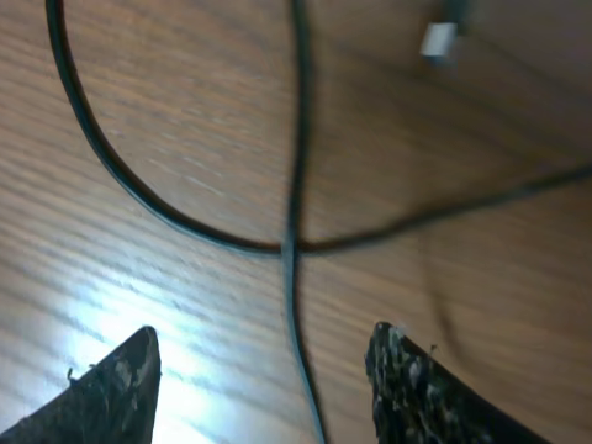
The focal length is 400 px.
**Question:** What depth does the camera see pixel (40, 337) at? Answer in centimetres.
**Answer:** Roughly 17.4 centimetres

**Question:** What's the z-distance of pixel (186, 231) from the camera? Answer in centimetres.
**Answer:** Roughly 17.0 centimetres

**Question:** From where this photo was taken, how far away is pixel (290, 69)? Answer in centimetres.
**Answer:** Roughly 16.2 centimetres

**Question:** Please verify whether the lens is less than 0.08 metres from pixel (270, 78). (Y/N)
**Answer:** N

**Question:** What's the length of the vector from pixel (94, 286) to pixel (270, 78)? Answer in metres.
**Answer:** Roughly 0.119 metres

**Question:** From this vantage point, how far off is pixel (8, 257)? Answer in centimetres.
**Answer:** Roughly 16.8 centimetres

